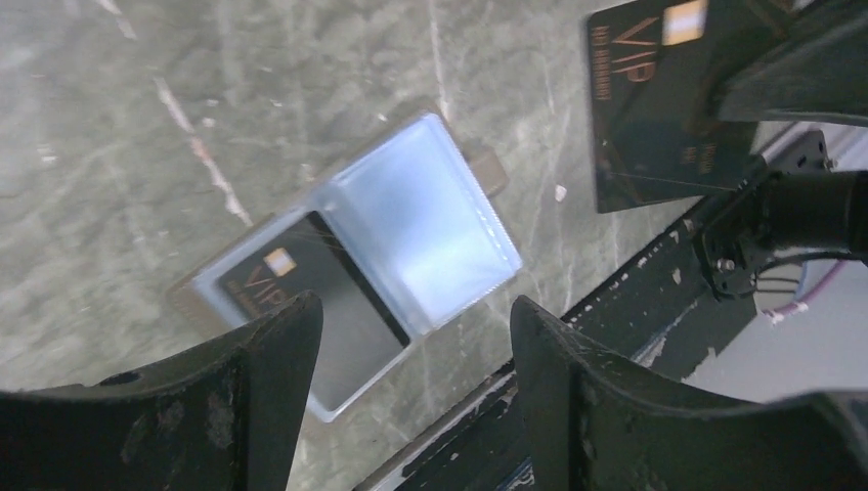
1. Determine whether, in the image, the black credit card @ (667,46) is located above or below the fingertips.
above
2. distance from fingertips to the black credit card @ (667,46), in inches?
4.2
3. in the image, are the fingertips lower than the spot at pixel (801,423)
no
